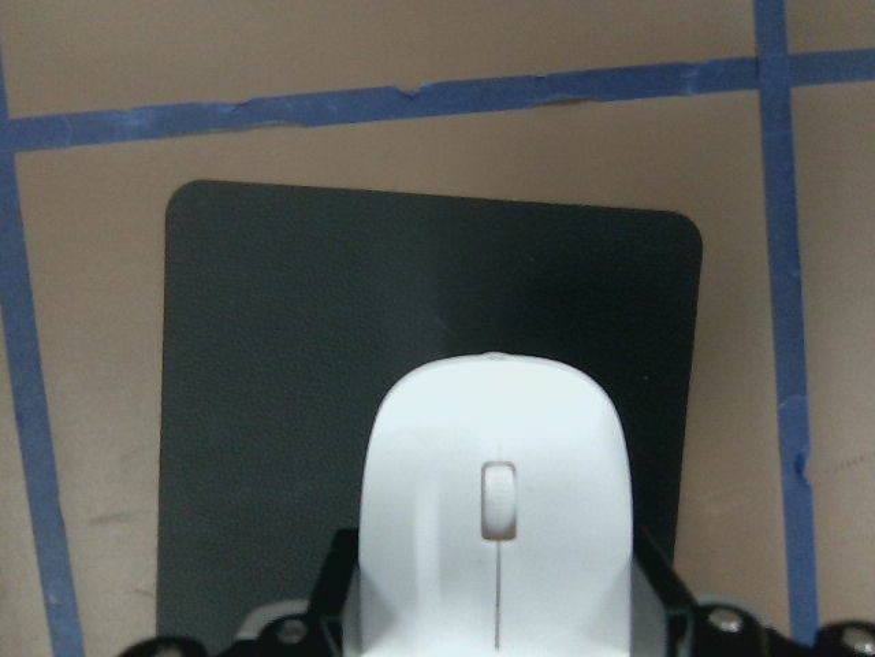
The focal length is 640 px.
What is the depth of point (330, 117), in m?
0.192
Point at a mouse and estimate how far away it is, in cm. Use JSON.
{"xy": [496, 509], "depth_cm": 13.0}
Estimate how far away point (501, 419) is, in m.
0.132
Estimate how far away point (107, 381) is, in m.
0.196
